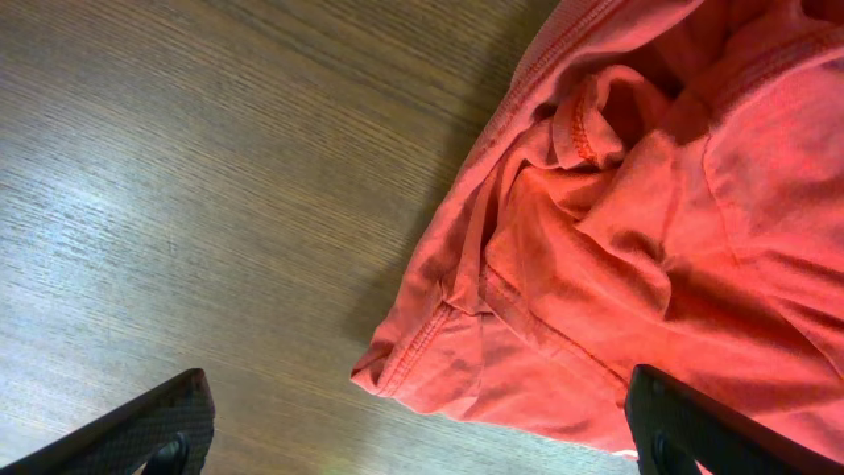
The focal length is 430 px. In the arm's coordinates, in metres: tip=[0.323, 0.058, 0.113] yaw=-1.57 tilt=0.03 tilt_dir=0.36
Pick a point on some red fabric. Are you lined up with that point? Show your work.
Red fabric: pixel (631, 244)
Spot straight below the gripper: (425, 203)
Gap right in the picture ≈ 0.093 m
Gap up in the picture ≈ -0.011 m
Picture right, in the arm's axes = (cos(yaw), sin(yaw)) = (cos(-1.57), sin(-1.57)) = (0.001, -1.000)
Picture up, in the arm's axes = (-sin(yaw), cos(yaw)) = (1.000, 0.001)
Move = gap right × picture right + gap up × picture up = 0.093 × (0.001, -1.000) + (-0.011) × (1.000, 0.001) = (-0.011, -0.093) m
Target = tip + move = (0.323, 0.058) + (-0.011, -0.093) = (0.312, -0.035) m
Distance to move = √((-0.011)² + (-0.093)²) = 0.094 m
Lined up (within 0.02 m)? 0.094 ≥ 0.02, so no
